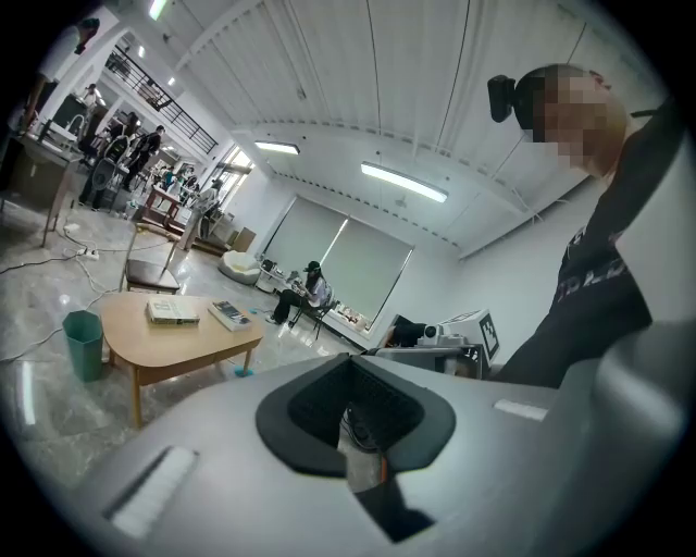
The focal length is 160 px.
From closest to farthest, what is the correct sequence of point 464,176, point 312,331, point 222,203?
point 464,176 < point 312,331 < point 222,203

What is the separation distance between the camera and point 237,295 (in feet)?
8.256

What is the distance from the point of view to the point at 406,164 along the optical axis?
6.537ft

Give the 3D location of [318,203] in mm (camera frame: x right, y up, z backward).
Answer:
(-780, 1953, -4220)

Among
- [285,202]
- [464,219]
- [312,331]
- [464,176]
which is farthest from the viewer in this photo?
[285,202]

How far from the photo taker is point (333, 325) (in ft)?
11.658

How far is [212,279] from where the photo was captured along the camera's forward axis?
242.8cm

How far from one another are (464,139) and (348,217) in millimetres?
3056

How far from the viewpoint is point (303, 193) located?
417.6cm

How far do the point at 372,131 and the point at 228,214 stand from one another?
4629mm

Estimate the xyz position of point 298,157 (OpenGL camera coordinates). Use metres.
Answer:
(-1.056, 2.598, -3.064)

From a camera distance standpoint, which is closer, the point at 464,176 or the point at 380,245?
the point at 464,176

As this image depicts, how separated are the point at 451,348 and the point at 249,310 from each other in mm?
2720

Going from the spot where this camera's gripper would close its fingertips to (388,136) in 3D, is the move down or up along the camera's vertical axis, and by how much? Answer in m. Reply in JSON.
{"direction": "up", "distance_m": 1.833}

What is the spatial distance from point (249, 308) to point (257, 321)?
147.3 cm

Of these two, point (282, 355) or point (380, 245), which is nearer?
point (282, 355)

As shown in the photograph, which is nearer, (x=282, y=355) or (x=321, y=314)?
(x=282, y=355)

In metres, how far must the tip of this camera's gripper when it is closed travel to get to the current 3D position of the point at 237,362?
1.637

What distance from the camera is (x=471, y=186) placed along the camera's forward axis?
167.9 centimetres

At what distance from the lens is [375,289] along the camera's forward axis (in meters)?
3.669

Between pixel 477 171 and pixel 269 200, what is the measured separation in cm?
494.4

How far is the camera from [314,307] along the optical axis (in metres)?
2.604

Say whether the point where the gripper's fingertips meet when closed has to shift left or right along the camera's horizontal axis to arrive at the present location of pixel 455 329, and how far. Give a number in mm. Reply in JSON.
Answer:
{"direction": "right", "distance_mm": 140}

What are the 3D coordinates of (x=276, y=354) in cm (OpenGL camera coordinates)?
(-78.5, -88.0, -165.9)

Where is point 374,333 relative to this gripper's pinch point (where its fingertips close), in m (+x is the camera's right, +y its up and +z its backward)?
(0.594, -1.201, -3.313)

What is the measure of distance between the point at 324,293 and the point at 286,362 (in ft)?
4.255

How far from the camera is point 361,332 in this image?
3481 millimetres
